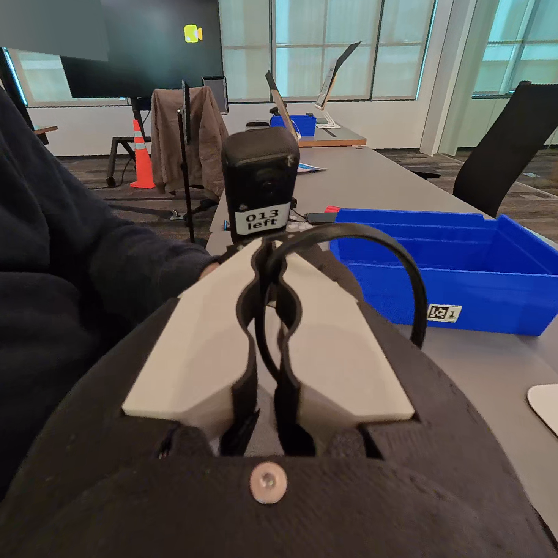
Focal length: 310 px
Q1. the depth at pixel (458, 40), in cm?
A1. 413.1 centimeters

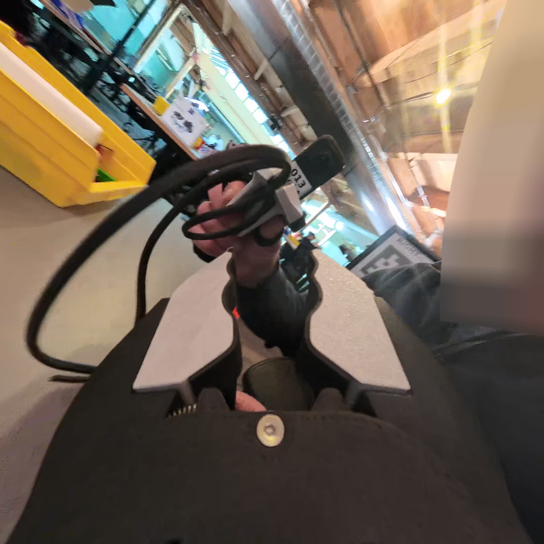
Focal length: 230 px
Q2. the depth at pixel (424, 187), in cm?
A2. 444.5 centimeters

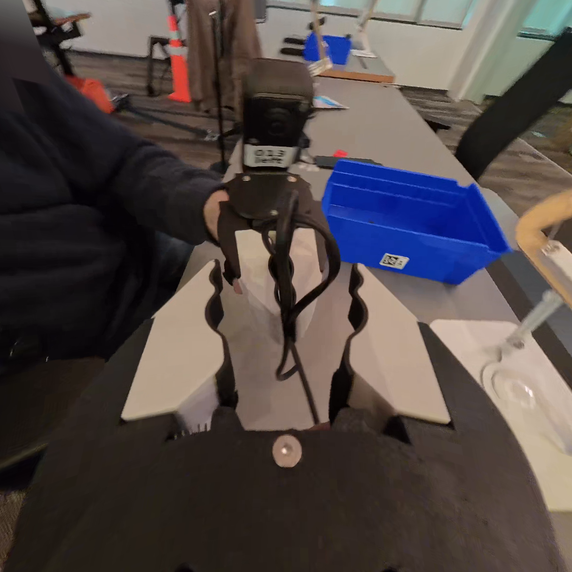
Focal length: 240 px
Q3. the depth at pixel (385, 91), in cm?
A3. 135.1 centimeters

